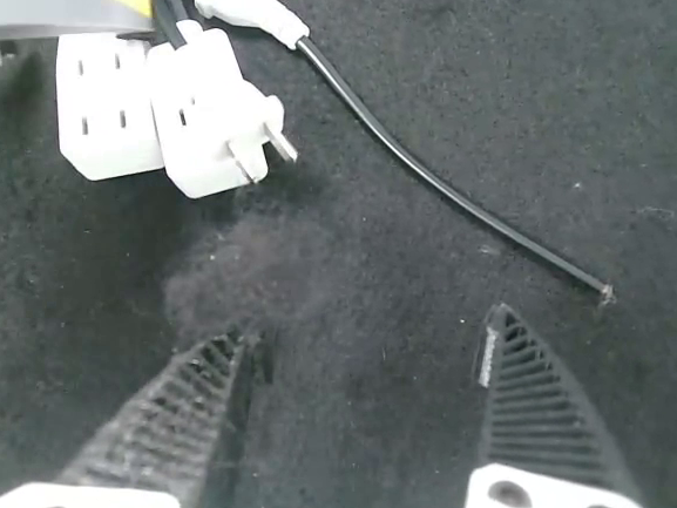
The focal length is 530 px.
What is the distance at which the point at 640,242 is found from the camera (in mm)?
169

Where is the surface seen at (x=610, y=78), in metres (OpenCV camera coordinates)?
(0.090, -0.058, 0.180)

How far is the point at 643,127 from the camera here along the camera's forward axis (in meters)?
0.176

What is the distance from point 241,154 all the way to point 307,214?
3.0cm

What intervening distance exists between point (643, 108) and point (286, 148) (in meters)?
0.117

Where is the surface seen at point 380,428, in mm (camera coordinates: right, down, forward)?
(13, 53, 164)

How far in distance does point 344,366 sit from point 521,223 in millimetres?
72

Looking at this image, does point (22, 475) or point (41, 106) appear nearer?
point (22, 475)

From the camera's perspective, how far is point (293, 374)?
16.8 cm

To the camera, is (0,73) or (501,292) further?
(0,73)

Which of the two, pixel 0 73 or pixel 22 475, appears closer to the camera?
pixel 22 475

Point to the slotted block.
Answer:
[97,110]

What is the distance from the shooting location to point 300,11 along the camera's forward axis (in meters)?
0.191

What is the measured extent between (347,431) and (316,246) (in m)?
0.059

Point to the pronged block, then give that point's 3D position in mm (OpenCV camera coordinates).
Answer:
(215, 114), at (-38, -43, 162)

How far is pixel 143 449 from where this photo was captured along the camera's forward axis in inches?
3.41

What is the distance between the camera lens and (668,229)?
16.9 centimetres

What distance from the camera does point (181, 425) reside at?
0.305 feet

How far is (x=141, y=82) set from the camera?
0.169 meters
